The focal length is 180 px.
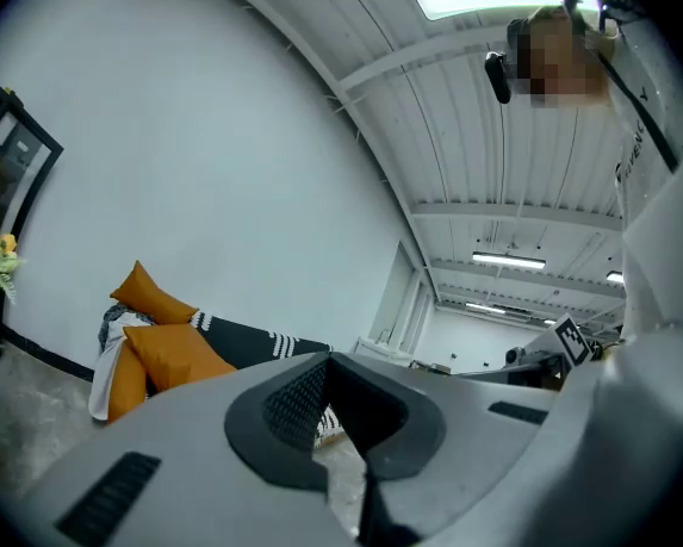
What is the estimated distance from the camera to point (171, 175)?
2.026ft

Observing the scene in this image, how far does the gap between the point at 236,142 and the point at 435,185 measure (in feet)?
7.613

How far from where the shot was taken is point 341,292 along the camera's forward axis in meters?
1.842

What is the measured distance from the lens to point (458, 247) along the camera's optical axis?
3.215 m

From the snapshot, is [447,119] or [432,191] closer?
[447,119]

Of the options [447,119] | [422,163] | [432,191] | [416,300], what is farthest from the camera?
[416,300]

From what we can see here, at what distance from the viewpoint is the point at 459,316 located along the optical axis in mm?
5600

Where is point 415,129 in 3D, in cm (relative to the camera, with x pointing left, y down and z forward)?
(-79.4, -148.8, 149.6)

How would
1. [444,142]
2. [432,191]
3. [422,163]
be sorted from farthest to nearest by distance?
1. [432,191]
2. [422,163]
3. [444,142]

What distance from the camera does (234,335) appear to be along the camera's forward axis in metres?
0.950

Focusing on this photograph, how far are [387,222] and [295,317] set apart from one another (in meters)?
1.844

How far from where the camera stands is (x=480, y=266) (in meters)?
3.487

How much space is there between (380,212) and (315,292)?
1.420 metres

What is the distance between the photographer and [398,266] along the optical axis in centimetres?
352.1

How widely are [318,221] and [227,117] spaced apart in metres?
1.011

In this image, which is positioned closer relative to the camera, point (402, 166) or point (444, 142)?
point (444, 142)

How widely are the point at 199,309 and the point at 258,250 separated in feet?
1.664

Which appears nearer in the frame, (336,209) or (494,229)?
(336,209)

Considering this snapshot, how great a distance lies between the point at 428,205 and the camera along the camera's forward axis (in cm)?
245.5

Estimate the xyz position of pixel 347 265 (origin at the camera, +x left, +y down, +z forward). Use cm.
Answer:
(-6.2, -8.6, 184.9)

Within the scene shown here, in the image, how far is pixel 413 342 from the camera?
4.968 metres

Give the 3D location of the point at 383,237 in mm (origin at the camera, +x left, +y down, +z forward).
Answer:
(-571, -485, 2394)

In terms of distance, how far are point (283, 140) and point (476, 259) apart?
10.523 ft
